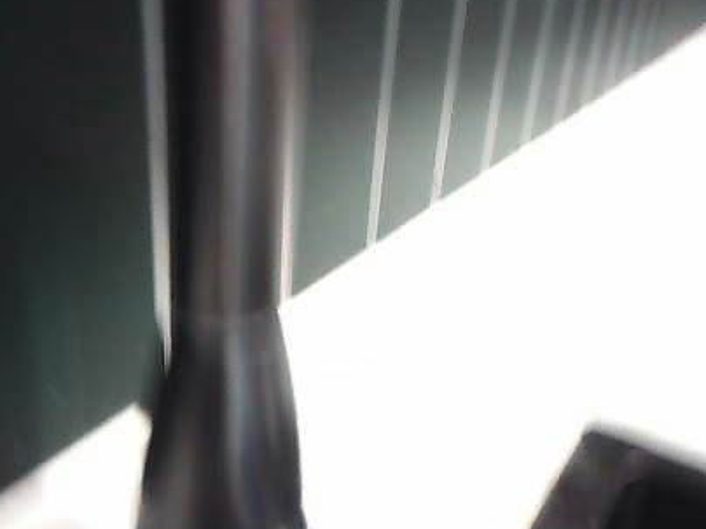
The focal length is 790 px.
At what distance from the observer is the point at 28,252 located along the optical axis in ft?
0.726

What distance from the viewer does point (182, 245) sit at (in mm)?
157

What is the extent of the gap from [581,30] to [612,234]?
16.0 centimetres

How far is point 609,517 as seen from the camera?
33.6 centimetres

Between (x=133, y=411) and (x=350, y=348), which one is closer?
(x=133, y=411)

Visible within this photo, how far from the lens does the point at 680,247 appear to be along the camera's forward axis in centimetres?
62.4

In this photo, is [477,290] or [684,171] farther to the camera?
[684,171]

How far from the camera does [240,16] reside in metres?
0.139

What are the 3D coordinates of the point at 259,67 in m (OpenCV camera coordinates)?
(-0.017, -0.035, 0.142)

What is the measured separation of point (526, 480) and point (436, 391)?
7.3cm

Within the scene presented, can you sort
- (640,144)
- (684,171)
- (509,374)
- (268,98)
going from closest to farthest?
(268,98)
(509,374)
(684,171)
(640,144)

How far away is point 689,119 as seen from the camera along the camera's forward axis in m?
1.003

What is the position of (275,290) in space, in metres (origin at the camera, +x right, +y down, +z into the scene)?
(-0.016, 0.005, 0.165)

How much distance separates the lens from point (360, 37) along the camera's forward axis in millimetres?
337

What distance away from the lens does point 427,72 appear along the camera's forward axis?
1.324 ft

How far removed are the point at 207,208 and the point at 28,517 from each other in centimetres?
14.5

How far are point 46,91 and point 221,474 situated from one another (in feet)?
0.368

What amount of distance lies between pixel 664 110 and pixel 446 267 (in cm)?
60.8

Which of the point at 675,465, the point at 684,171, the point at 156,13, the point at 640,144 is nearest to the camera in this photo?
the point at 156,13

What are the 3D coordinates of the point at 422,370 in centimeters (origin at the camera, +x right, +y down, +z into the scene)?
(3.8, 5.8, 43.4)

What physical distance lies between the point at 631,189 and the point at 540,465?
443 millimetres

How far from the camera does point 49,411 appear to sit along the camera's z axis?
0.808 feet

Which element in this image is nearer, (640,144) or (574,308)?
(574,308)
